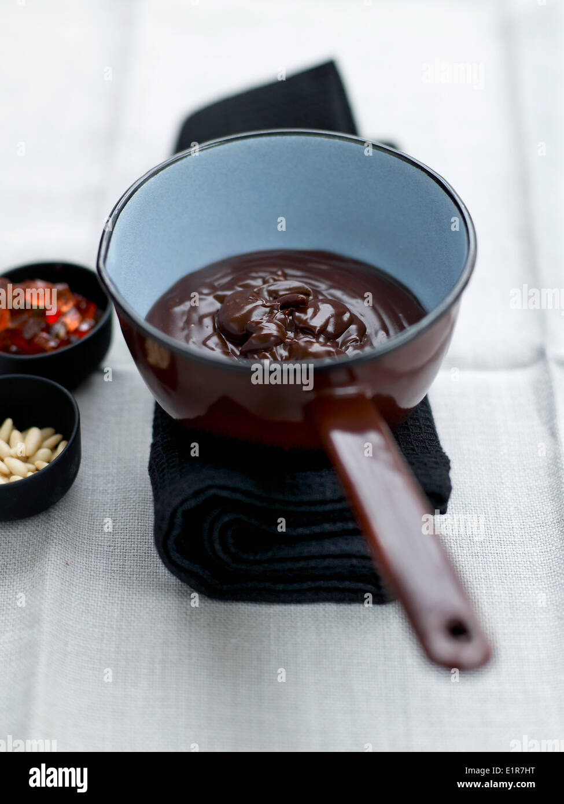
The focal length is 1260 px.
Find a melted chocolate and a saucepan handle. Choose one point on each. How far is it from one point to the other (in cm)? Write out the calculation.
Melted chocolate: at (286, 307), depth ~ 57.0 cm
Saucepan handle: at (398, 529), depth ~ 43.9 cm
Difference in the image plane ~ 9.6 cm
Depth difference = 57.0 - 43.9 = 13.1 cm
Total distance = sqrt(difference in the image plane**2 + depth difference**2) = sqrt(9.6**2 + 13.1**2) = 16.2 cm
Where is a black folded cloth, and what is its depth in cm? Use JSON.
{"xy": [273, 480], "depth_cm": 53.5}
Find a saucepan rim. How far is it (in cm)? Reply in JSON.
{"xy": [319, 363], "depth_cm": 47.9}
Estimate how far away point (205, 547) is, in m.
0.54
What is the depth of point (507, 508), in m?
0.59
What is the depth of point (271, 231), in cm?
63.4
